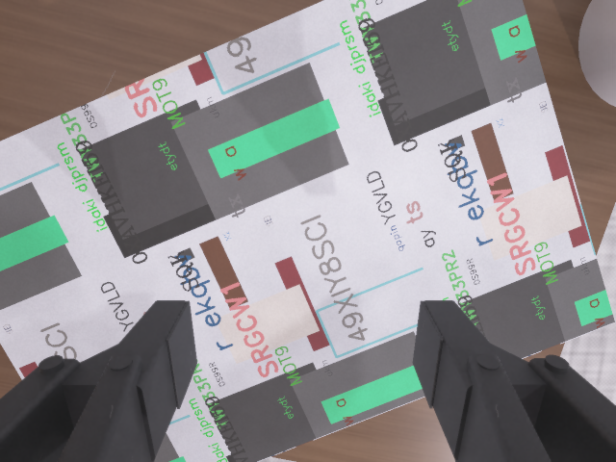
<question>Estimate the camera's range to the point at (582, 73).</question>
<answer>175 mm</answer>
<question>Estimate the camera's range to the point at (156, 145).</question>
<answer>144 mm</answer>
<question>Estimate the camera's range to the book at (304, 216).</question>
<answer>150 mm</answer>
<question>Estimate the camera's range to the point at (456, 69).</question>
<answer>142 mm</answer>
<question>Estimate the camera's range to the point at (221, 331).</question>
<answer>156 mm</answer>
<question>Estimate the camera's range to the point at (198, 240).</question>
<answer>150 mm</answer>
